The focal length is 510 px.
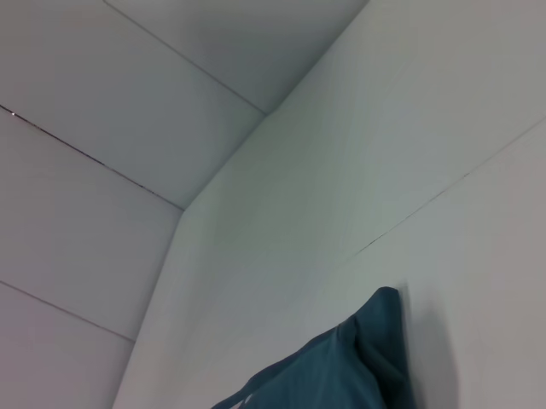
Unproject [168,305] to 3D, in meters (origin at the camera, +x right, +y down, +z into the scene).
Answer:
(-0.212, 0.192, 0.998)

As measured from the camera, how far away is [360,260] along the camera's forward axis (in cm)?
49.4

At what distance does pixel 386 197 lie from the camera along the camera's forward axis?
51.4 centimetres

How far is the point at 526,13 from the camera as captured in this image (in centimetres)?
47.4

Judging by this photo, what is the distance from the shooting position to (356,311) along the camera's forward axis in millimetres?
456

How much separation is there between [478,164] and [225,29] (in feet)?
2.242

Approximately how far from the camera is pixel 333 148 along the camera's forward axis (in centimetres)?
69.7

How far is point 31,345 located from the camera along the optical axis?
37.47 inches

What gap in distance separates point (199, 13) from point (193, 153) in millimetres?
331

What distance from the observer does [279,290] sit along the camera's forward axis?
2.015 ft

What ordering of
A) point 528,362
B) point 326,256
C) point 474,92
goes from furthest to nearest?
point 326,256 → point 474,92 → point 528,362

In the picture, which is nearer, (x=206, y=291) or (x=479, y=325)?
(x=479, y=325)

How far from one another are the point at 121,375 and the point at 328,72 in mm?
699

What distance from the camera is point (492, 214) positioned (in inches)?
14.80

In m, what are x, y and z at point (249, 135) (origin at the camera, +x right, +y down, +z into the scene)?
(-0.064, -0.157, 1.136)

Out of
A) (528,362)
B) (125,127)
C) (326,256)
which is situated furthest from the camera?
(125,127)

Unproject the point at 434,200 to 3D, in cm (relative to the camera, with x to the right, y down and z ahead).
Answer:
(13.3, -0.5, 44.3)

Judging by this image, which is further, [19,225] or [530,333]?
[19,225]

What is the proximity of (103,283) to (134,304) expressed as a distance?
0.079 m

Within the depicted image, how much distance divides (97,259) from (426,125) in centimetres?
82.3

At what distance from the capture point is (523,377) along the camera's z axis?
288 millimetres

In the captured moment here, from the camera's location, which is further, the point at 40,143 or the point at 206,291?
the point at 40,143

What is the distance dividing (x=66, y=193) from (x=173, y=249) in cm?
26.2
